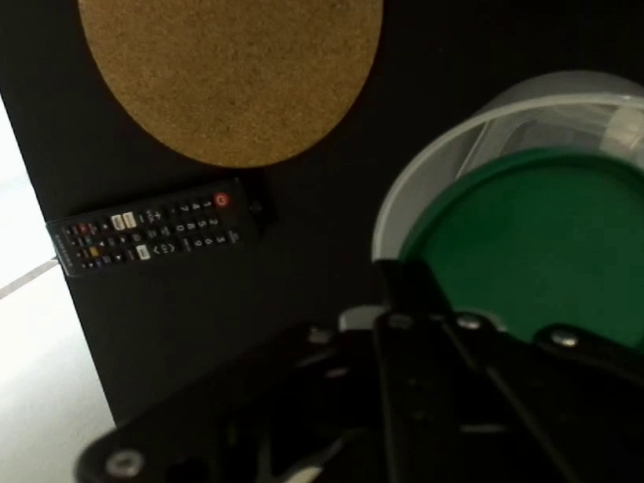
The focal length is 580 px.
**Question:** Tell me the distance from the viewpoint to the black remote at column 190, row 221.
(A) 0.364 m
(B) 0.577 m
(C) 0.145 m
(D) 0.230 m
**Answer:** A

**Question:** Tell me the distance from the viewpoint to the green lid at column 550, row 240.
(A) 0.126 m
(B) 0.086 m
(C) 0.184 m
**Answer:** C

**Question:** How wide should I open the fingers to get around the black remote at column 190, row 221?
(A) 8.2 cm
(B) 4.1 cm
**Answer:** B

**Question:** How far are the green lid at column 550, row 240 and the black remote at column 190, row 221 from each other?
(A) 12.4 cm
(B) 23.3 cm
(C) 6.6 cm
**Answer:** B

